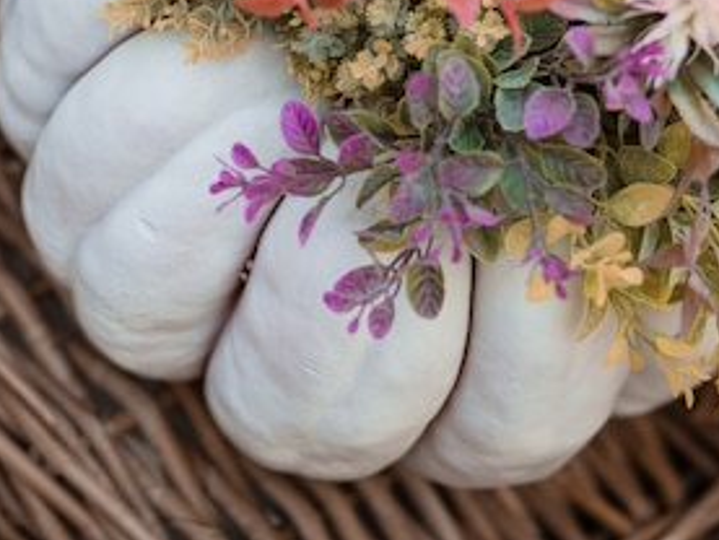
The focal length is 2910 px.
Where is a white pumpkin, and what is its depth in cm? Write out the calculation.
Location: (260, 271)
Opposite edges: (1, 37), (546, 473)
Apparent size = √((546 - 1)² + (473 - 37)²) = 698 px
Physical size ≈ 20.7 cm
Distance from the camera = focal length · physical size / apparent size = 2910 · 20.7 / 698 = 86.3 cm
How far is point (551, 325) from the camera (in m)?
0.84
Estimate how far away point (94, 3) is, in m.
0.88
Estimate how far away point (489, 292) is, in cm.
84.5
